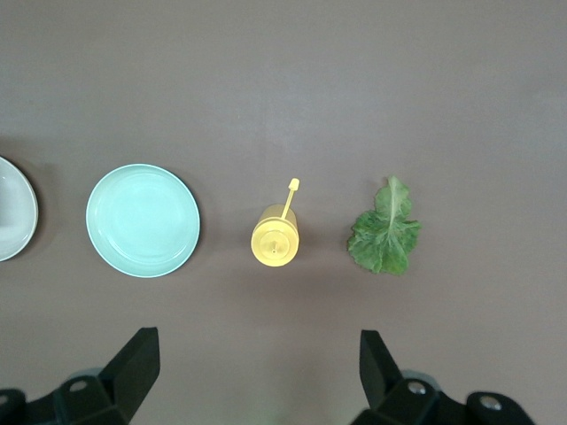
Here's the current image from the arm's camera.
### Which is longer when measured in real life, the mint-green plate at pixel (143,212) or the lettuce leaf?
Options: the mint-green plate | the lettuce leaf
the mint-green plate

### in the image, relative to the yellow squeeze bottle, is the lettuce leaf left or right?
Options: left | right
right

### Which way must the yellow squeeze bottle move to reach the mint-green plate at pixel (143,212), left or right?
Options: left | right
left

